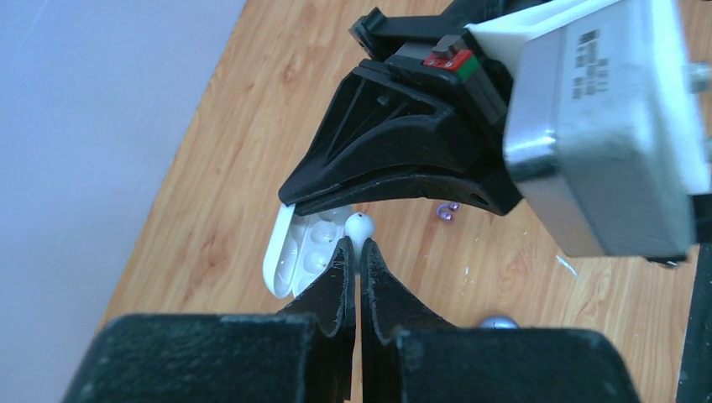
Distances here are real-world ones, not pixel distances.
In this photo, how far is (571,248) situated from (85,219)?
593mm

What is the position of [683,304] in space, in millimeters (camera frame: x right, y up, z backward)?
(318, -98, -356)

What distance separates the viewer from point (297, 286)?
200mm

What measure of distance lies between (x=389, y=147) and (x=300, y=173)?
2.71 inches

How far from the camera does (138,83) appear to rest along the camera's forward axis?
515 mm

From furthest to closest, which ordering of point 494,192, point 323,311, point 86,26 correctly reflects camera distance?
1. point 86,26
2. point 494,192
3. point 323,311

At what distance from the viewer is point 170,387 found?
3.1 cm

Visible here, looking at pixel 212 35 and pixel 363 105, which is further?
pixel 212 35

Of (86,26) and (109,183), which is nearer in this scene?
(86,26)

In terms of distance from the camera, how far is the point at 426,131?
0.377 feet

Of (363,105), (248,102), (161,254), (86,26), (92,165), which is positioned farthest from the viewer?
(248,102)

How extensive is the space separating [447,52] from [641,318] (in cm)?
39.3

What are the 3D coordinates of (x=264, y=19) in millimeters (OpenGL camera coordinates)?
(-171, 323, -628)

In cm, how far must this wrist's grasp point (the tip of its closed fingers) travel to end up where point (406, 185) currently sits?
3.6

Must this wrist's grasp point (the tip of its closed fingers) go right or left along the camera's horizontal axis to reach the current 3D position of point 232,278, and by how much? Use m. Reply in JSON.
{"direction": "left", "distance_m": 0.179}

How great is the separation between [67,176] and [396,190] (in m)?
0.49

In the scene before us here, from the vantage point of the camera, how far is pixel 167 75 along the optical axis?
0.55 m

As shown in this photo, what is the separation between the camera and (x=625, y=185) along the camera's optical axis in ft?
0.21

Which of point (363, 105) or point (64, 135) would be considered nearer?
point (363, 105)

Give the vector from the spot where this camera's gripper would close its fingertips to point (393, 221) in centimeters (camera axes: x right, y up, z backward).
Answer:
(4.1, -0.3, -31.3)

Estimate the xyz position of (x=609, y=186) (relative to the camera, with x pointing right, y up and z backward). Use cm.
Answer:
(4.5, 0.3, -6.5)

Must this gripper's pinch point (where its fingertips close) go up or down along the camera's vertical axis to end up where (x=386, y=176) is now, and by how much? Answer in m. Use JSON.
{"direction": "up", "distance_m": 0.030}

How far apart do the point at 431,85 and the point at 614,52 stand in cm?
5.8

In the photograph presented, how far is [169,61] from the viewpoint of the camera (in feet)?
1.80

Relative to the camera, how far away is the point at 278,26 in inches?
24.18

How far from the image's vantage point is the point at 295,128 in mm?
544

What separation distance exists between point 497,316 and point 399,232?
0.482 feet
